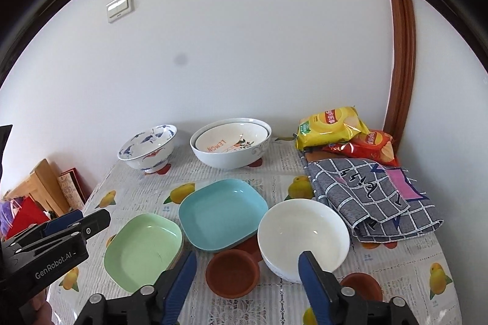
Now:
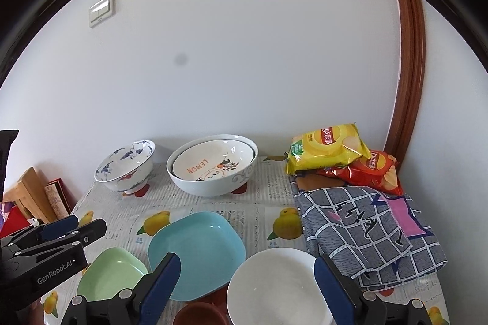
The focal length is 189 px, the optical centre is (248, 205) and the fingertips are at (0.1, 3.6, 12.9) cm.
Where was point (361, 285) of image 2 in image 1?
[368, 233]
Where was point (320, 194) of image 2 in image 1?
[326, 163]
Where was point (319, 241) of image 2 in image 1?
[329, 197]
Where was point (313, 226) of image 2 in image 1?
[323, 185]
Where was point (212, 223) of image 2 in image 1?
[235, 188]
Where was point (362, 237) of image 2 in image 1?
[365, 197]
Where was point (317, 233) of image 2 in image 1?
[326, 190]
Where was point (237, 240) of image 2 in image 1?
[260, 200]
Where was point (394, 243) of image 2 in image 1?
[393, 204]
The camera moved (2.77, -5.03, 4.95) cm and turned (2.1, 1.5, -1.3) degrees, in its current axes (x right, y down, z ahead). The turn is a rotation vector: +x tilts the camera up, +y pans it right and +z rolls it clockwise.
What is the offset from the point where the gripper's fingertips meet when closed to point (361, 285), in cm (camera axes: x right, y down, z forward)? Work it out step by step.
Match in image 1: (368, 233)
Lens distortion: too large to triangulate
Depth ≈ 21.0 cm
Right of the camera ≈ 15.7 cm
Down from the camera ≈ 11.0 cm
Offset = (right, down, depth) - fingertips = (15.7, 11.0, 21.0) - (0.1, 3.6, 12.9) = (15.6, 7.4, 8.1) cm
Between the fingers? no
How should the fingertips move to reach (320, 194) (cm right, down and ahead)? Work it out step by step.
Match in image 1: (326, 163)
Lens distortion: too large to triangulate
Depth ≈ 30.9 cm
Right of the camera ≈ 12.4 cm
Down from the camera ≈ -1.9 cm
Offset = (right, down, depth) - fingertips = (12.4, -1.9, 30.9) - (0.1, 3.6, 12.9) = (12.3, -5.5, 18.0) cm
Between the fingers? no
